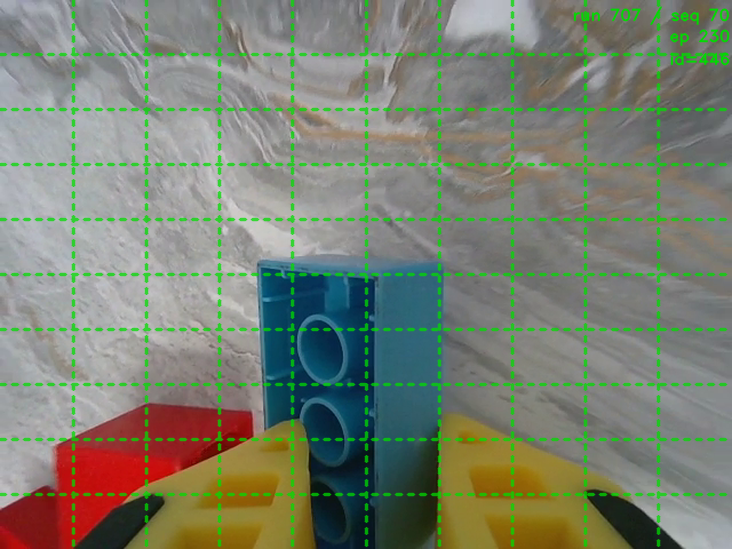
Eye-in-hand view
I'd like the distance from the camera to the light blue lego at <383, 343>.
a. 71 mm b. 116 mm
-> a. 71 mm
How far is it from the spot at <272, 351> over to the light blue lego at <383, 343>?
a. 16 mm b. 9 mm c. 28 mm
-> c. 28 mm
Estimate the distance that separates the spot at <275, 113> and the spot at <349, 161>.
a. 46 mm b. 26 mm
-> b. 26 mm
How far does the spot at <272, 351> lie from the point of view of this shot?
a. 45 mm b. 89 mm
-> b. 89 mm
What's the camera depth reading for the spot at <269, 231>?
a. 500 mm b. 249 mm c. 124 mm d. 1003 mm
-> c. 124 mm
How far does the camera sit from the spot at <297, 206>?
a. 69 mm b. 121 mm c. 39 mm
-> b. 121 mm
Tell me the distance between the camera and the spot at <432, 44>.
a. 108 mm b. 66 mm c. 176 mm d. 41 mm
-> a. 108 mm
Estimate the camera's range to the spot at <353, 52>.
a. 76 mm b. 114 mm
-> b. 114 mm
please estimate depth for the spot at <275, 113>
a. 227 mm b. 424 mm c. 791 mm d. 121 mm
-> d. 121 mm
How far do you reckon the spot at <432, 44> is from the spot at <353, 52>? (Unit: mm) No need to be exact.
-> 20 mm.
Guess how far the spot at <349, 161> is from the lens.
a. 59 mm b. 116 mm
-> b. 116 mm
